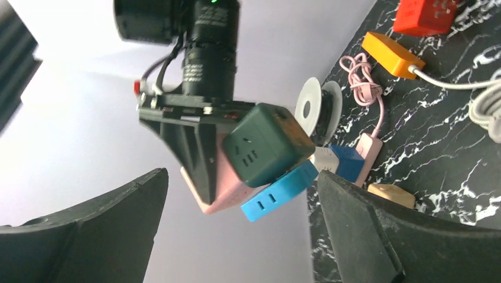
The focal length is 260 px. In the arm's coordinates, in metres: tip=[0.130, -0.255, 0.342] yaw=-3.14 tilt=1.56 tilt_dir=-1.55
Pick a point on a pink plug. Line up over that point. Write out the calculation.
Pink plug: at (220, 190)
Going straight down, the gripper lands: right of the image
Error right in the image ≈ -0.089 m
Error up in the image ≈ 0.036 m
Image right, in the arm's axes = (cos(yaw), sin(yaw)) = (cos(-3.14), sin(-3.14)) = (-1.000, -0.002)
Image up, in the arm's axes = (-sin(yaw), cos(yaw)) = (0.002, -1.000)
Move = error right × image right + error up × image up = -0.089 × (-1.000, -0.002) + 0.036 × (0.002, -1.000) = (0.089, -0.036) m
Goal = tip + move = (0.130, -0.255) + (0.089, -0.036) = (0.219, -0.291) m
Distance to move = √(0.089² + (-0.036)²) = 0.096 m
Lined up before moving (within 0.02 m)? 0.096 ≥ 0.02, so no
